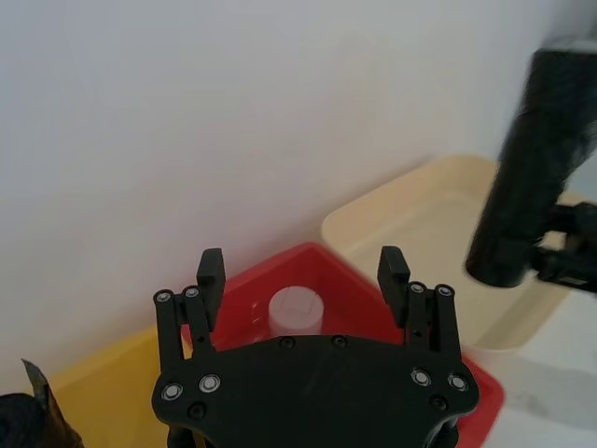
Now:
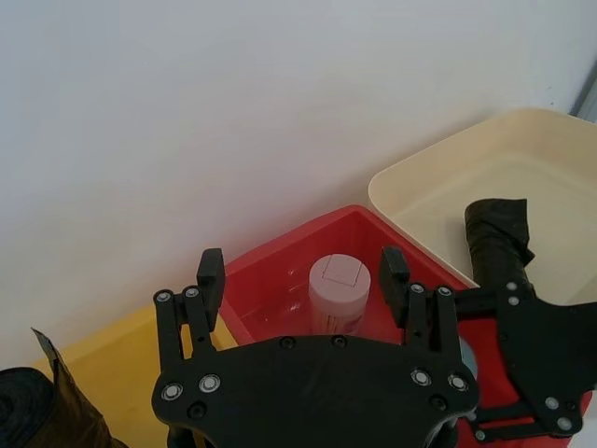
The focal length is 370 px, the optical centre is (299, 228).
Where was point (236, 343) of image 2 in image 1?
hidden
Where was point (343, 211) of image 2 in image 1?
[300, 248]
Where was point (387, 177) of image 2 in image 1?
[339, 217]
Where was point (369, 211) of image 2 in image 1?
[323, 248]
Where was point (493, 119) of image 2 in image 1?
[431, 165]
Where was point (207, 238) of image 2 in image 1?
[175, 274]
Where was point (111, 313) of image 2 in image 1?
[81, 348]
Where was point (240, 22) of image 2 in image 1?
[208, 90]
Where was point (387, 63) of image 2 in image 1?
[336, 120]
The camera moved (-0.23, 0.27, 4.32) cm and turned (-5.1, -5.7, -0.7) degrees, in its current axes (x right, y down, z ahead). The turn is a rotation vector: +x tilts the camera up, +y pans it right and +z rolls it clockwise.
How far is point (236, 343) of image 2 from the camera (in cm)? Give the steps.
Match in image 1: hidden, so can't triangulate
Estimated depth ~ 27.5 cm
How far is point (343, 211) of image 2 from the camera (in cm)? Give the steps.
Match in image 1: (300, 248)
Lens distortion: small
Without the rotation = (300, 248) rotated by (5.1, 5.7, 0.7) degrees = (337, 215)
Disparity in x = 337 - 343 = -6 px, too small to triangulate
Estimated depth ~ 38.0 cm
